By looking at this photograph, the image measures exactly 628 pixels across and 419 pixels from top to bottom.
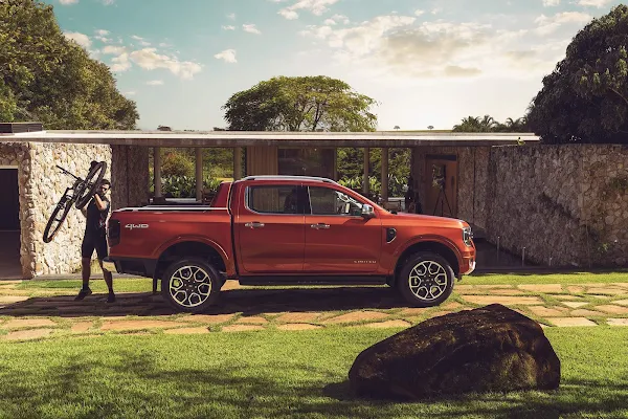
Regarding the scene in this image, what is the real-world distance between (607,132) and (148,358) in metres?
11.5

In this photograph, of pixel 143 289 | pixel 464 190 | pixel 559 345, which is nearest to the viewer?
pixel 559 345

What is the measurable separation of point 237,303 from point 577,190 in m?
8.04

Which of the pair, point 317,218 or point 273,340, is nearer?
point 273,340

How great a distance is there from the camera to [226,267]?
8.00m

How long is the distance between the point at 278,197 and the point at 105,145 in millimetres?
8605

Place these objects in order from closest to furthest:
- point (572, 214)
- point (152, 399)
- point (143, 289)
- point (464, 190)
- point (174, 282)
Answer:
1. point (152, 399)
2. point (174, 282)
3. point (143, 289)
4. point (572, 214)
5. point (464, 190)

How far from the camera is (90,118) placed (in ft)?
124

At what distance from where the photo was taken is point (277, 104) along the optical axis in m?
52.6

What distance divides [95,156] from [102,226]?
5.75 metres

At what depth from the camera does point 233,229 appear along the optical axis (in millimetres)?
7898

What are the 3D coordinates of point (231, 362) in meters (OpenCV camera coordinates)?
(-0.85, 1.58, 5.56)

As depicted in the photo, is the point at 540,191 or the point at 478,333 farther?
the point at 540,191

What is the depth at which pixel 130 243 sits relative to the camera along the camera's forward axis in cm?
780

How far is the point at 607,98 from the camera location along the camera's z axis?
1207cm

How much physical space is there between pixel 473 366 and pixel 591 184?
8794 mm

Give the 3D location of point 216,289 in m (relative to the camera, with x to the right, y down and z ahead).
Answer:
(-1.44, 1.18, 7.92)

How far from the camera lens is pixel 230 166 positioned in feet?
185

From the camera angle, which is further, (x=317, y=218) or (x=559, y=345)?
(x=317, y=218)

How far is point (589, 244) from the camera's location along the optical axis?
11.9 metres

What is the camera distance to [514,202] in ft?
48.1

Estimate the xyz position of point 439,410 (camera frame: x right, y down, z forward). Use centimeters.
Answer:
(100, 161, 432)

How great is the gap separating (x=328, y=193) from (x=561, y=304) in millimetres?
3940
